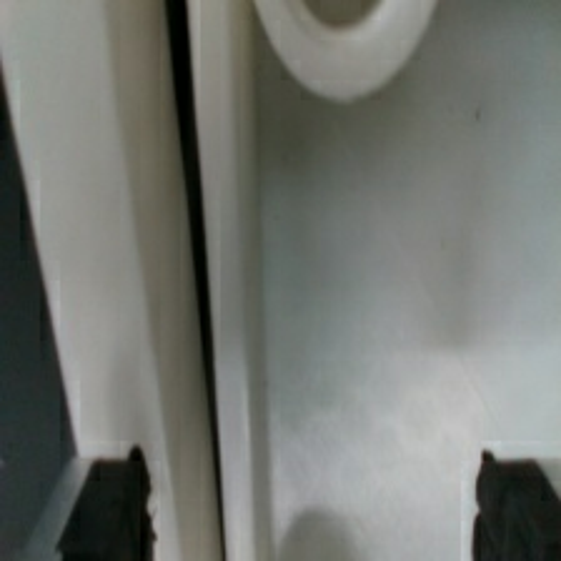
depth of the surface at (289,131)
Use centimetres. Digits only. 9.6
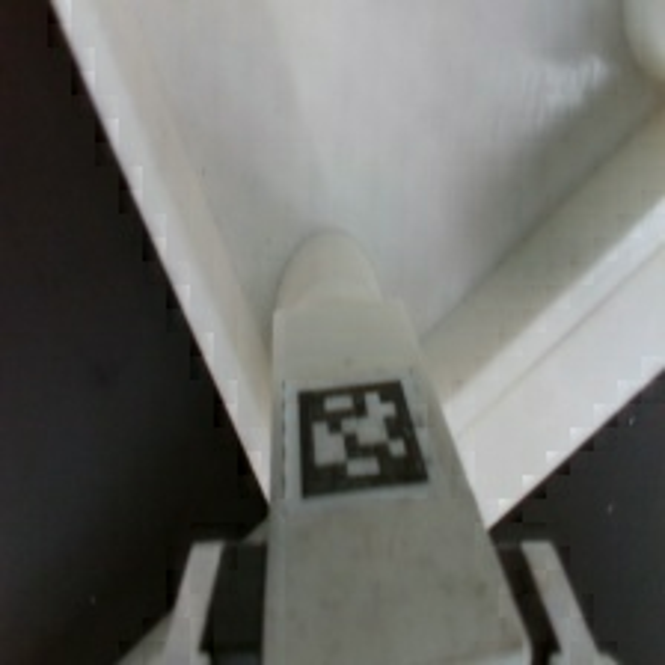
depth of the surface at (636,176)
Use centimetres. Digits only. 13.1
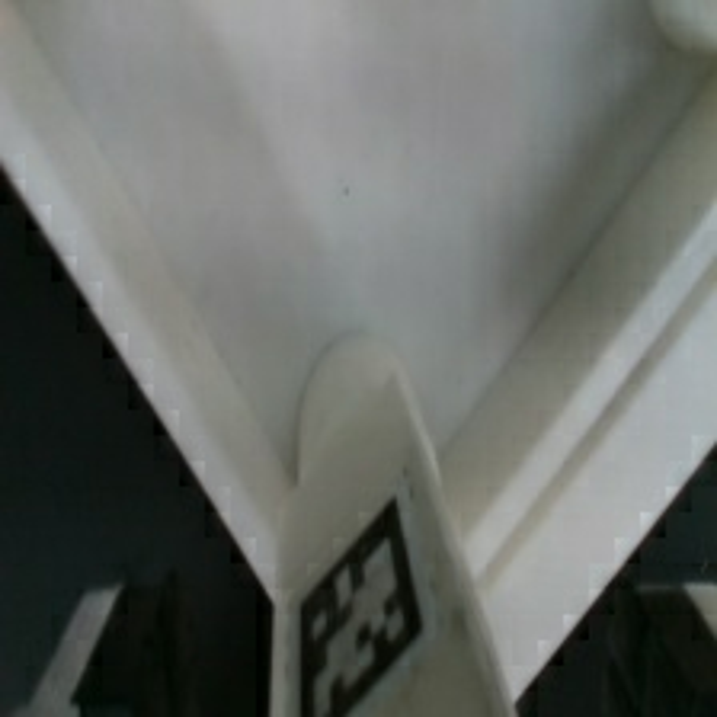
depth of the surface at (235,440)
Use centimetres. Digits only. 12.2
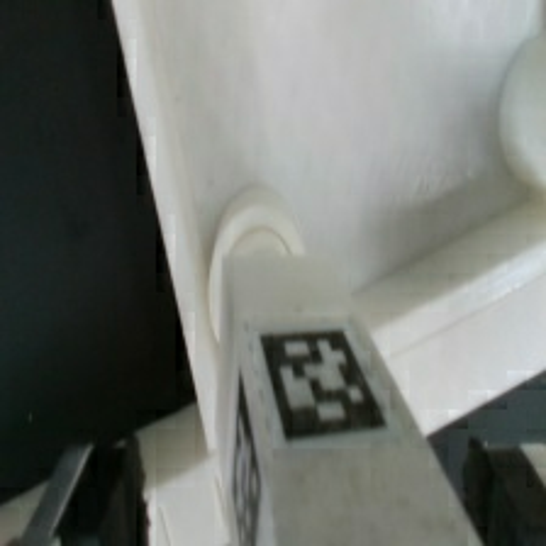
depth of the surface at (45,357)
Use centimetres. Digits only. 15.0
